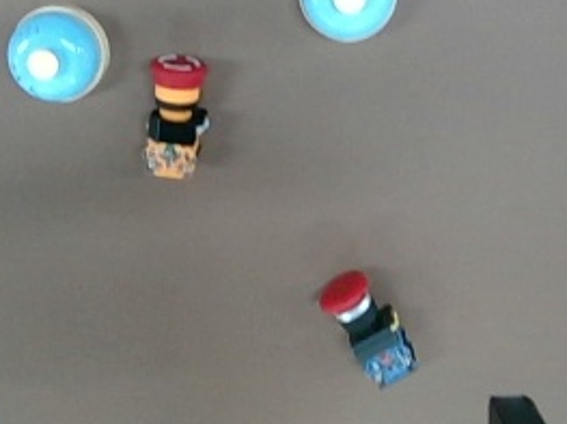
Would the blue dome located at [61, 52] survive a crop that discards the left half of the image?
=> no
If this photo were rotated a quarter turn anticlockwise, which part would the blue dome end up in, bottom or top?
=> bottom
